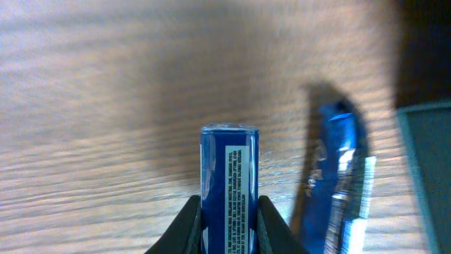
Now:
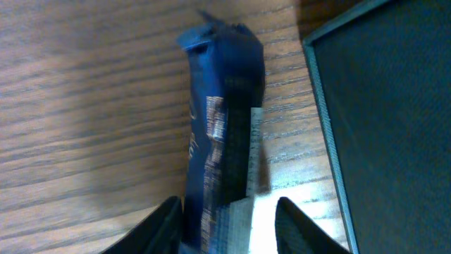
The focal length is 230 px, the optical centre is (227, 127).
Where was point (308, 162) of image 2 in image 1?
[396, 199]
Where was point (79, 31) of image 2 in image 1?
[242, 97]
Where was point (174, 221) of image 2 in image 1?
on the gripper
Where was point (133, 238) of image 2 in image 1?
on the gripper
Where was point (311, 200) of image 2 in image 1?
[398, 231]
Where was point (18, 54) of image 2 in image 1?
[202, 109]
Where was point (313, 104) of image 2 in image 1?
[400, 155]
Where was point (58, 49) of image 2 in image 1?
[226, 107]
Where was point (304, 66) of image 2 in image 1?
[394, 128]
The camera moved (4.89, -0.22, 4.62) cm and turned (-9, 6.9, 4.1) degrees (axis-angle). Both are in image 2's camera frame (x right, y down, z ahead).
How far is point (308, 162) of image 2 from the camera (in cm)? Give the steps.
Match in image 1: (396, 199)
Lens distortion: small
Without the rotation = (396, 199) rotated by (9, -6.9, -4.1) degrees = (355, 147)
Shift in x = 355 - 308 = 47 px
Pixels from centre = 355 - 227 = 128 px
Depth = (focal length * move right - pixels from centre * move ahead) / shift = (230 * 4.89 - 128 * 4.62) / 47 = (1124.7 - 591.36) / 47 = 533.34 / 47 = 11.3 cm
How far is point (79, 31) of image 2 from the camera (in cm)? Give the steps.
Match in image 1: (242, 97)
Lens distortion: small
Without the rotation = (242, 97) rotated by (9, -6.9, -4.1) degrees = (211, 59)
Shift in x = 211 - 79 = 132 px
Pixels from centre = 211 - 227 = -16 px
Depth = (focal length * move right - pixels from centre * move ahead) / shift = (230 * 4.89 - (-16) * 4.62) / 132 = (1124.7 - (-73.92)) / 132 = 1198.62 / 132 = 9.1 cm
